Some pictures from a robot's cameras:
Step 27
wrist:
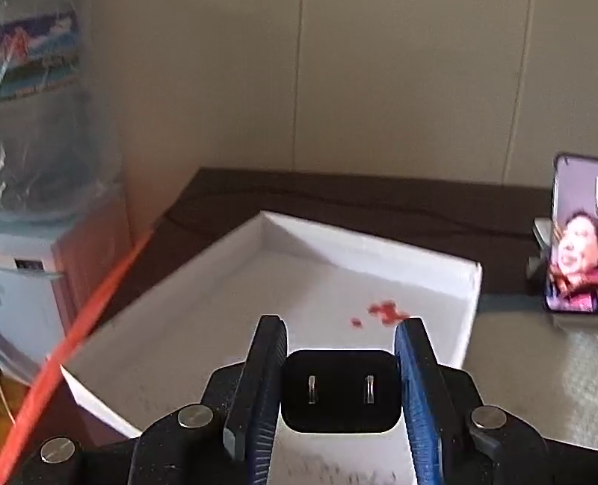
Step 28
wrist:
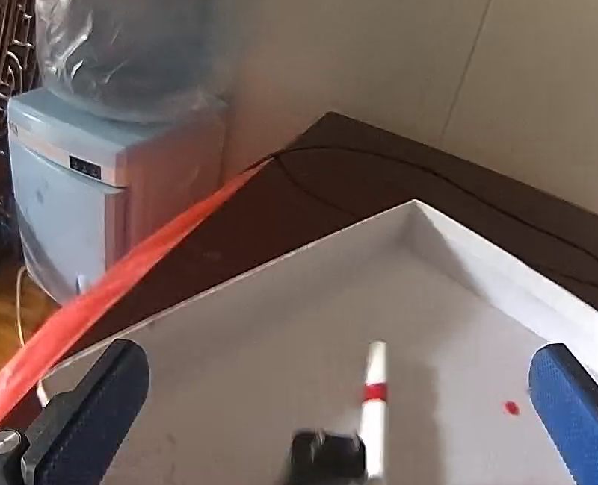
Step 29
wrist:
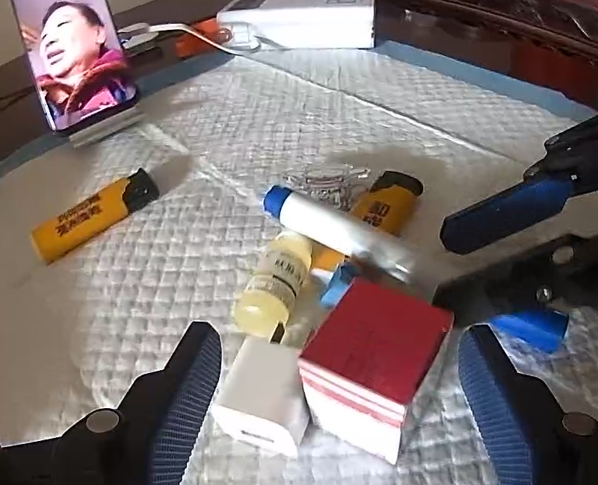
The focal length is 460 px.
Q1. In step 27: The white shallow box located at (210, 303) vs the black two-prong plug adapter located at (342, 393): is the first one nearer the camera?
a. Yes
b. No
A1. b

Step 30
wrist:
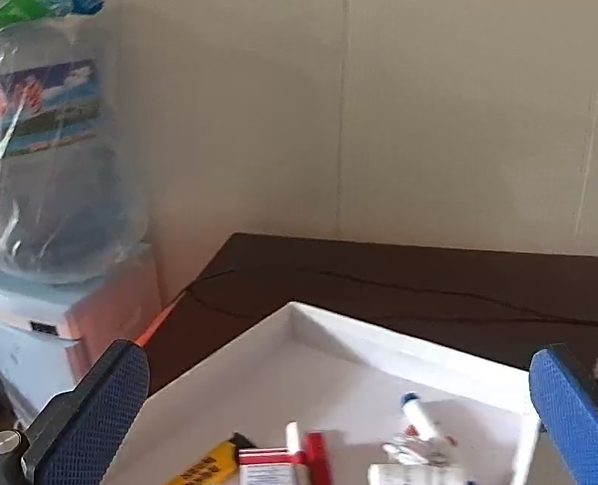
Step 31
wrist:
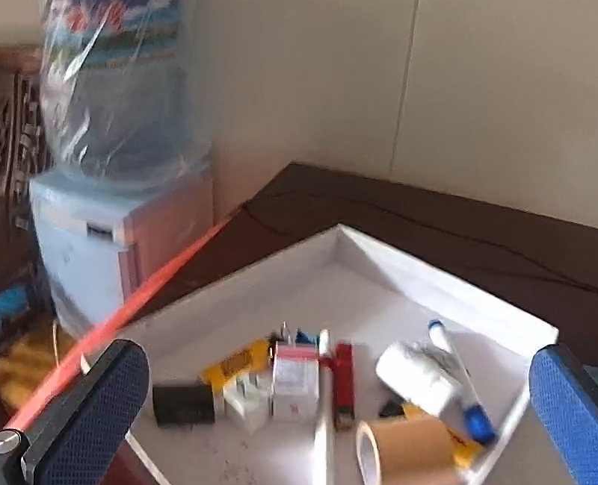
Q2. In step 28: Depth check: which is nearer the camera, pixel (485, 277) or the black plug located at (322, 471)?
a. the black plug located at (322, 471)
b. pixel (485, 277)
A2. a

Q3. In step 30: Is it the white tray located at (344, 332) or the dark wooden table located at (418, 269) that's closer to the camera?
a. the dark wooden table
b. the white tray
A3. b

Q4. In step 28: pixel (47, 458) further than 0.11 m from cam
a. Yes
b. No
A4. b

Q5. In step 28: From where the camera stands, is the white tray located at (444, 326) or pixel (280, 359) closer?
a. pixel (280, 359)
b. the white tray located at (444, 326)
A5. a

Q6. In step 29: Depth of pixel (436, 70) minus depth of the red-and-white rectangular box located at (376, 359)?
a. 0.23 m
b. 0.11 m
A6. a

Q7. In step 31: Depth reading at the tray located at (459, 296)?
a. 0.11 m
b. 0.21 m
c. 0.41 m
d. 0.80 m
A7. c

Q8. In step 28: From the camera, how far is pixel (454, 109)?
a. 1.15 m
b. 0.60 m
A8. b

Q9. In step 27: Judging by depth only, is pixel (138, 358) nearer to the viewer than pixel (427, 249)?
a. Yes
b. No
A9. a

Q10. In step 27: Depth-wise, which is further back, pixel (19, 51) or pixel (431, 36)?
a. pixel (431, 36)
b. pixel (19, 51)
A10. a

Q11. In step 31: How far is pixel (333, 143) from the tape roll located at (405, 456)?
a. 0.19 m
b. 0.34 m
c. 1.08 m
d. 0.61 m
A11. d

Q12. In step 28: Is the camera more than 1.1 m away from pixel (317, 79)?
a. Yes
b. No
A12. b

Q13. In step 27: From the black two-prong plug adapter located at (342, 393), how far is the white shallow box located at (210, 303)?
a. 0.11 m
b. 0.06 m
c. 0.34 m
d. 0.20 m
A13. c

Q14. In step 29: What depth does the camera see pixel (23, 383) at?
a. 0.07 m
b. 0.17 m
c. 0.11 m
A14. b

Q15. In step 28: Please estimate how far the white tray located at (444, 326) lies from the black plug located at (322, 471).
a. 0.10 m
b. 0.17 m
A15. b

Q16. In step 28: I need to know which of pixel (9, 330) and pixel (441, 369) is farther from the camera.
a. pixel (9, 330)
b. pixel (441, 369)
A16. a

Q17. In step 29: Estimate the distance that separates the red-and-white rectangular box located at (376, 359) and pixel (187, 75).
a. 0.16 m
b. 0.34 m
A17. b

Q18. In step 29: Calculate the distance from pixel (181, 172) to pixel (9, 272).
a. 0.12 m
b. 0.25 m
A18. a

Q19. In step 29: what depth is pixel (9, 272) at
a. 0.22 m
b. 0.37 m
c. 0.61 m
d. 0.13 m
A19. a

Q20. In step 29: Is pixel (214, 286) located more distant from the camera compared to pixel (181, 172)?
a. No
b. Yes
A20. a

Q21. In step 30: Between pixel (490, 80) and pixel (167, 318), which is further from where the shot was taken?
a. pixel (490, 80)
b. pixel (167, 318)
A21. a

